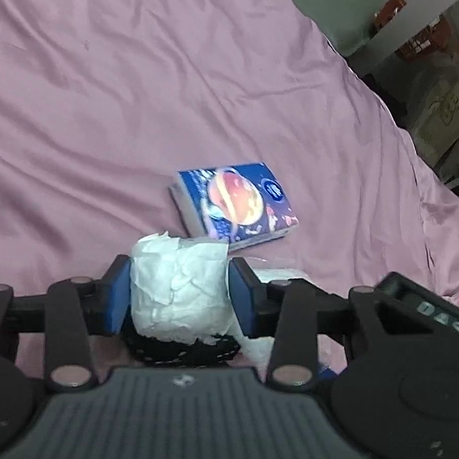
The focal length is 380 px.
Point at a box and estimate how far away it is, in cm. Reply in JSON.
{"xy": [240, 204], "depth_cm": 21.8}
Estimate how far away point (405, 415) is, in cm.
4.5
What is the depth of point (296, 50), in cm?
34.4
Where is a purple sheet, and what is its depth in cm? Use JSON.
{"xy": [83, 46], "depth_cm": 25.7}
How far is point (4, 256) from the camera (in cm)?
16.9
